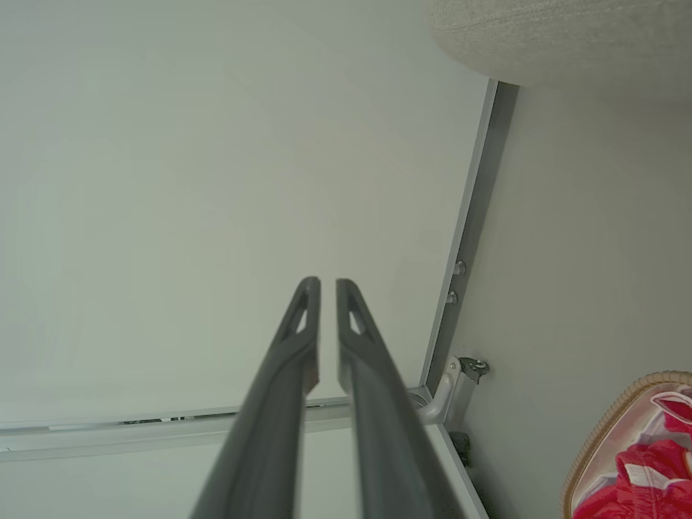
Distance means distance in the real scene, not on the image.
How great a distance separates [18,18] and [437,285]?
0.94 metres

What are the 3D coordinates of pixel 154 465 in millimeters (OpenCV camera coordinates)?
(-439, 475, 771)

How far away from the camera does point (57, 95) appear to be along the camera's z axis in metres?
0.54

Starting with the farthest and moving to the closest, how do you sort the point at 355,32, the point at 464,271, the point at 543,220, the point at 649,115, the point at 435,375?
1. the point at 435,375
2. the point at 464,271
3. the point at 543,220
4. the point at 355,32
5. the point at 649,115

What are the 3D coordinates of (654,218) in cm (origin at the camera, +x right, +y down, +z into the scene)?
(39.6, -5.2, 47.7)

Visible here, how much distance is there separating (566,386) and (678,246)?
0.29m

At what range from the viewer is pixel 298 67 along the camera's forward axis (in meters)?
0.59

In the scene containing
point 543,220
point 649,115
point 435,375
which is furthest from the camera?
point 435,375

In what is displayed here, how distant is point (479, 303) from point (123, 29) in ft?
2.91

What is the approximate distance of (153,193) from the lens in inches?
25.29

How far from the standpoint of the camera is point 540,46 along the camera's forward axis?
0.789 ft

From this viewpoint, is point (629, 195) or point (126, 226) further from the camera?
point (126, 226)

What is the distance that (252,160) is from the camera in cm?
65.2

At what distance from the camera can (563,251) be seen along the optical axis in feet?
2.05

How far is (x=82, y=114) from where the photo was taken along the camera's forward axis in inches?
21.87

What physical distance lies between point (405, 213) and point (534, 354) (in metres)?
0.37

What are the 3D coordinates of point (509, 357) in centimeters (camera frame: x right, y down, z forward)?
(34.4, 20.6, 77.6)

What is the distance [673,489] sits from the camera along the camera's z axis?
12.41 inches

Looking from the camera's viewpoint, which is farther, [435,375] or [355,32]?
[435,375]

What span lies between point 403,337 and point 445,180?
42.1 centimetres

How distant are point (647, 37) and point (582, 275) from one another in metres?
0.50

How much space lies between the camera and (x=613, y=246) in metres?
0.54
